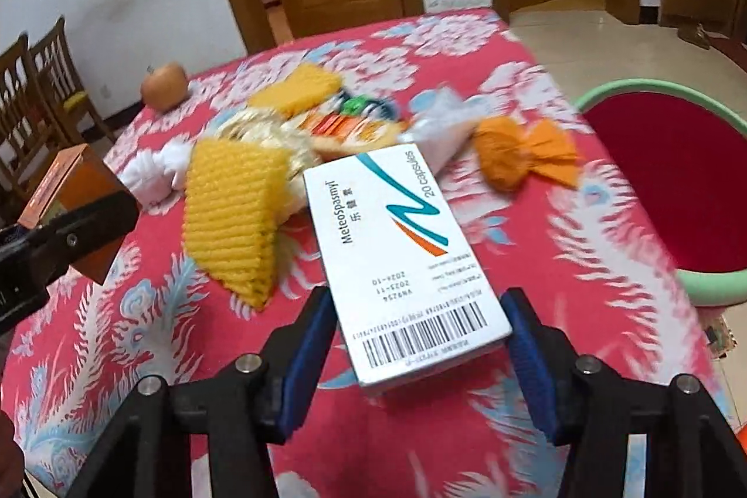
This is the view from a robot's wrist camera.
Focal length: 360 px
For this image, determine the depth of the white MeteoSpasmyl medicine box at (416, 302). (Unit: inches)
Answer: Roughly 4.2 inches
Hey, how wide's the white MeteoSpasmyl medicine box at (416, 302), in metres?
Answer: Roughly 0.047 metres
